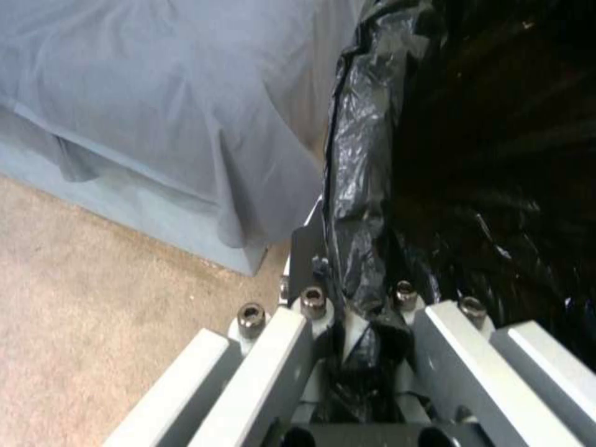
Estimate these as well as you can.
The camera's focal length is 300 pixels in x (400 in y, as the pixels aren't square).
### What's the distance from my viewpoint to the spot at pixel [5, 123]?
In this image, the depth of the spot at pixel [5, 123] is roughly 39.4 cm.

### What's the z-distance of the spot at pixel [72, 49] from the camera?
From the lens, the spot at pixel [72, 49] is about 32.1 cm away.

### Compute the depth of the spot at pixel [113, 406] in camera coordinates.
From the lens, the spot at pixel [113, 406] is about 44.9 cm away.

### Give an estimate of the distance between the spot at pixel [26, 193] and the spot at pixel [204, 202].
The actual distance between the spot at pixel [26, 193] and the spot at pixel [204, 202] is close to 59.0 cm.

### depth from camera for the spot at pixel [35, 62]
The camera sees the spot at pixel [35, 62] at a depth of 32.3 cm.

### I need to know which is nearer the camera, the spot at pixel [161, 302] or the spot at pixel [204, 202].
Depth-wise, of the spot at pixel [161, 302] and the spot at pixel [204, 202], the nearer is the spot at pixel [204, 202].

